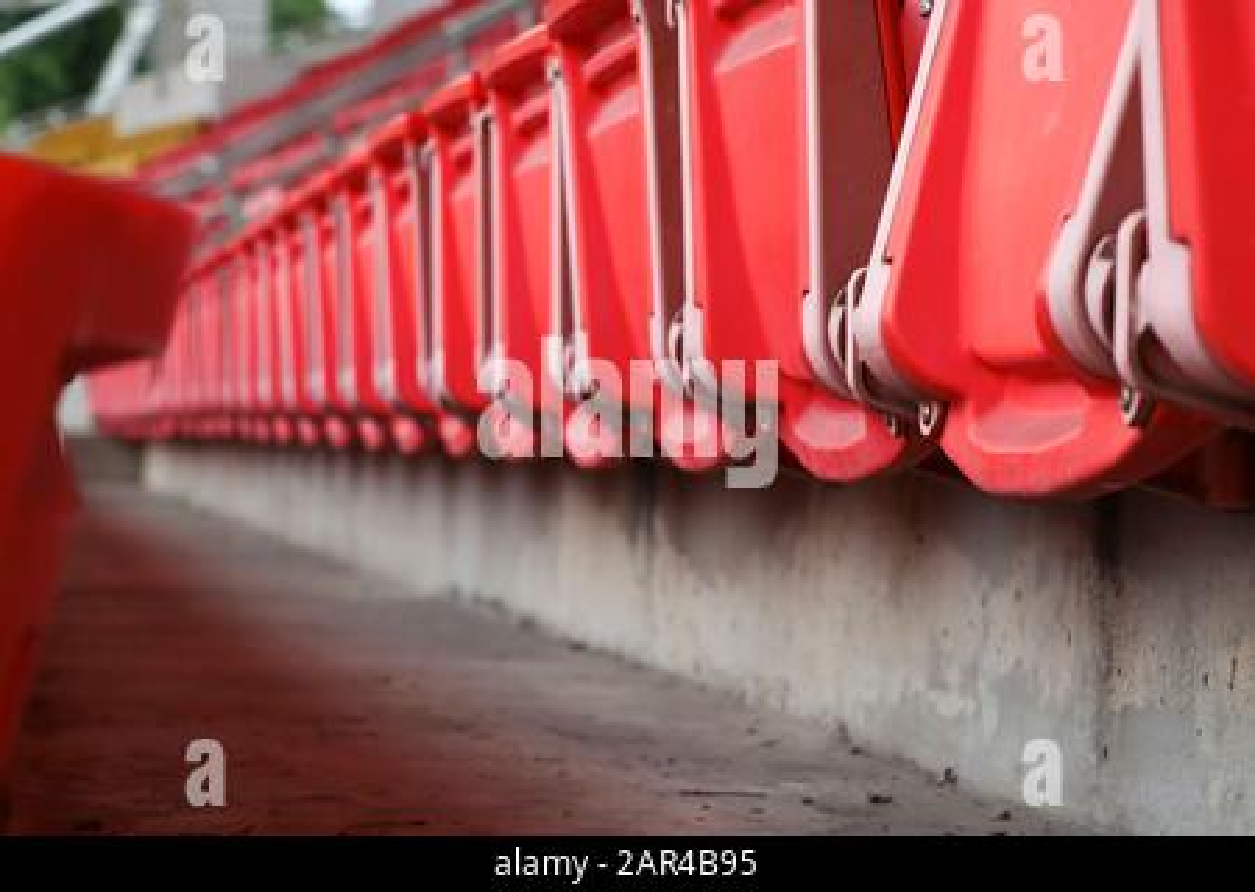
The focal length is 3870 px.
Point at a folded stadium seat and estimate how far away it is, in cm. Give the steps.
Position in the image: (522, 249)
Edges: (522, 37), (522, 455)
Size in the image = 455 - 37 = 418 px
Real size ≈ 45.0 cm
Distance = focal length · real size / size in the image = 3870 · 45.0 / 418 = 416.6 cm
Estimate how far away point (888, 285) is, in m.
3.519
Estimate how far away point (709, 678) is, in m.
4.287
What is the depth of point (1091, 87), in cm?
342.5
